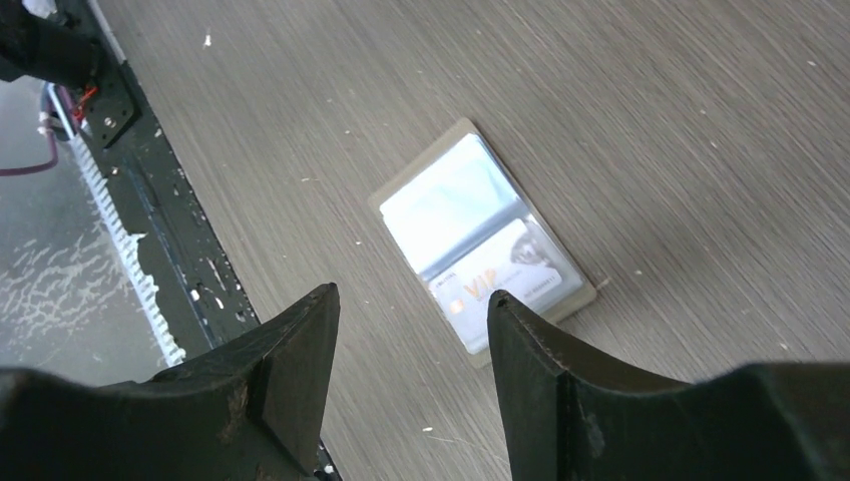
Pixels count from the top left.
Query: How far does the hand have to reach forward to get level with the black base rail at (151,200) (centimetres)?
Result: 25.0 centimetres
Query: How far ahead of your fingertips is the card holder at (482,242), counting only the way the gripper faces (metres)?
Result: 0.121 metres
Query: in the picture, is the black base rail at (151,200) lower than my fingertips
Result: no
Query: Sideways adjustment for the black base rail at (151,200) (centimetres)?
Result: left: 28.2 centimetres
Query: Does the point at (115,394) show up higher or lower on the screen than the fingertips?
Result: lower
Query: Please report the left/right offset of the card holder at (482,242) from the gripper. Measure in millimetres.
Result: right: 49 millimetres
